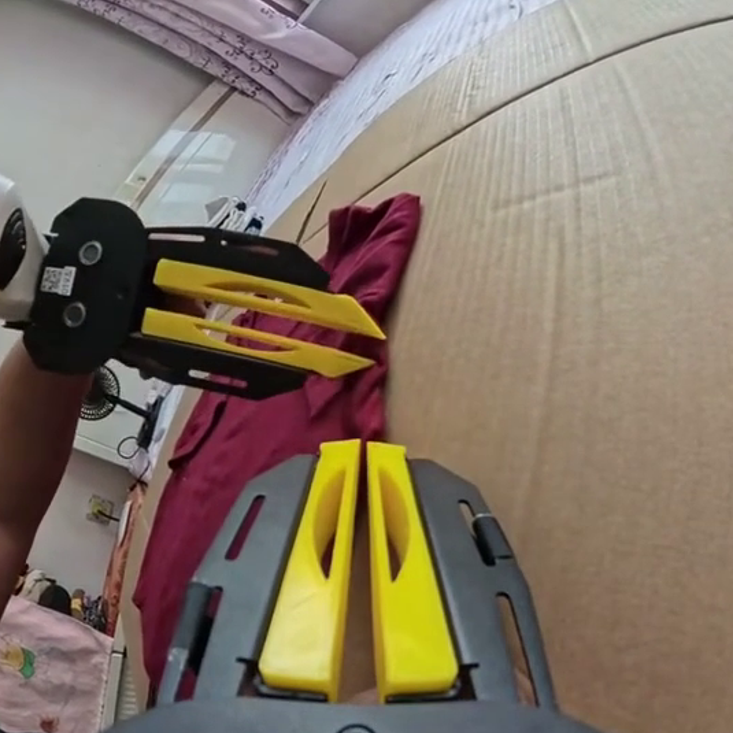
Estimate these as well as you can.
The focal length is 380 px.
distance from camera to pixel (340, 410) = 0.816 m
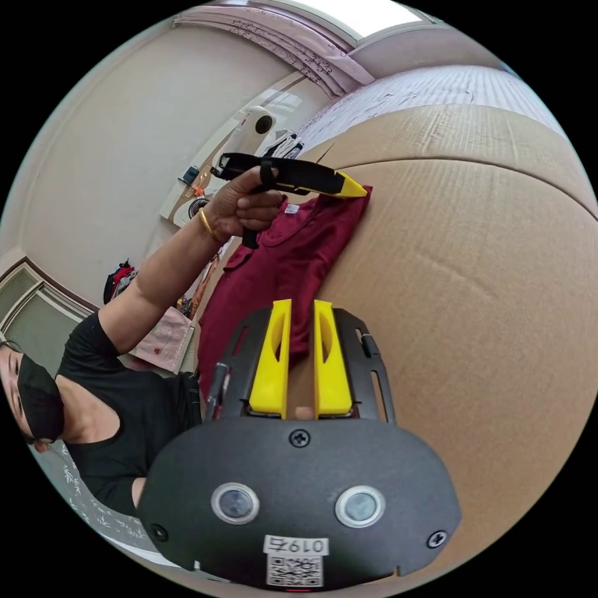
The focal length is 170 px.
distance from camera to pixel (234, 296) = 1.353 m
